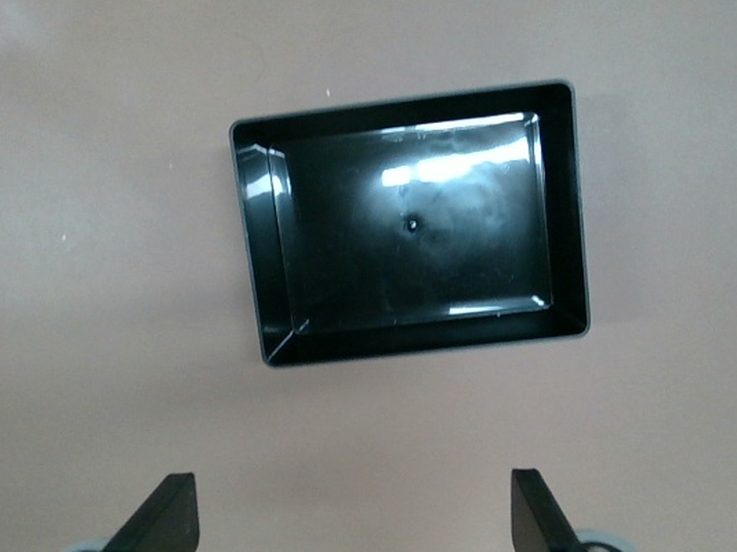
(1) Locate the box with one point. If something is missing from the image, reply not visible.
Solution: column 414, row 243
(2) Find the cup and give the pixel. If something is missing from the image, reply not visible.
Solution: not visible
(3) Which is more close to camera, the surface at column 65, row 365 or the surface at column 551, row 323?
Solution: The surface at column 551, row 323
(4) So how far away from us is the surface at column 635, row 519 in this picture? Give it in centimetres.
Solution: ~62 centimeters
